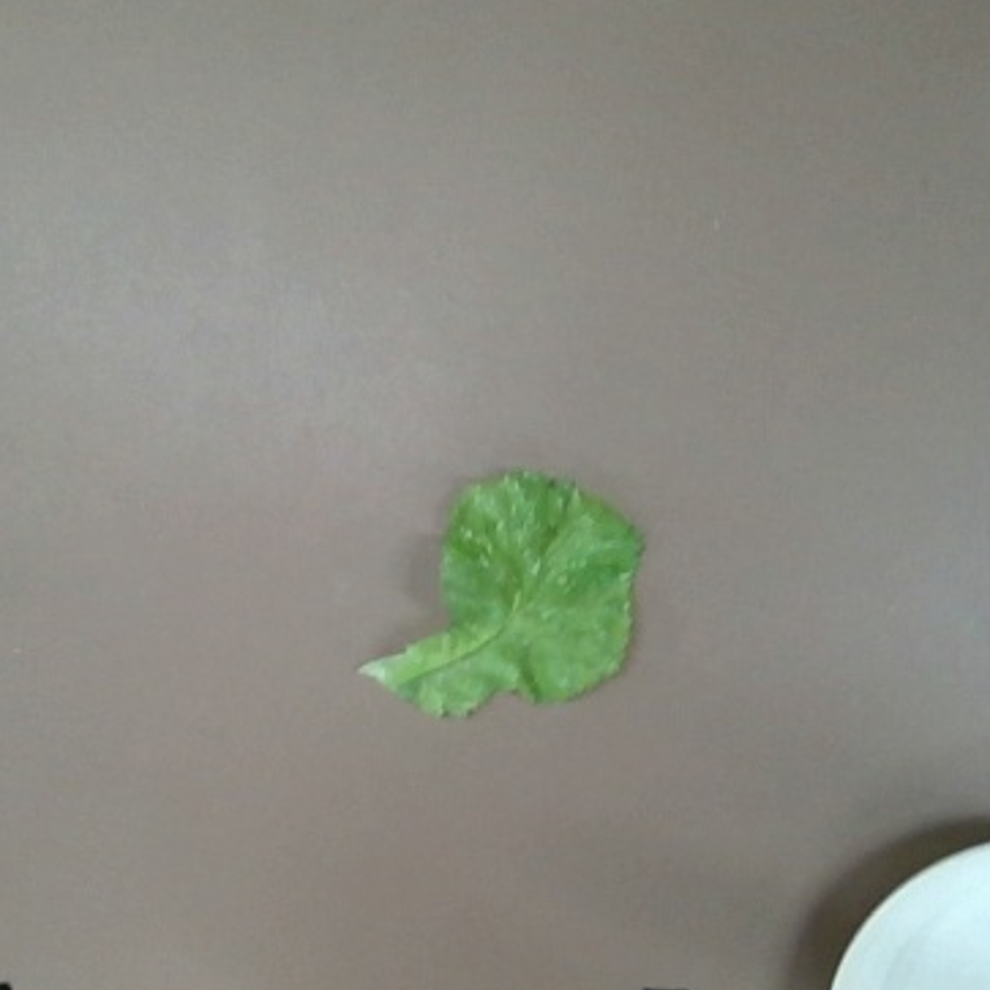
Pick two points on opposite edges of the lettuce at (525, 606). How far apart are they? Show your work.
Actual span ≈ 14.4 cm
Endpoints: (464, 716), (588, 495)
Apparent span = √((588 - 464)² + (716 - 495)²) = 253 px
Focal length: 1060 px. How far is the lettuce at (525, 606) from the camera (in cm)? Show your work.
Distance from the camera = focal length × actual span / apparent span = 1060 × 14.4 / 253 = 60.3 cm
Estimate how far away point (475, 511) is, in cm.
59.2
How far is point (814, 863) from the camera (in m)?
0.600
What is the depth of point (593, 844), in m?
0.617
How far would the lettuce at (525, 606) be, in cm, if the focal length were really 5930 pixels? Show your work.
Distance from the camera = focal length × actual span / apparent span = 5930 × 14.4 / 253 = 337.5 cm
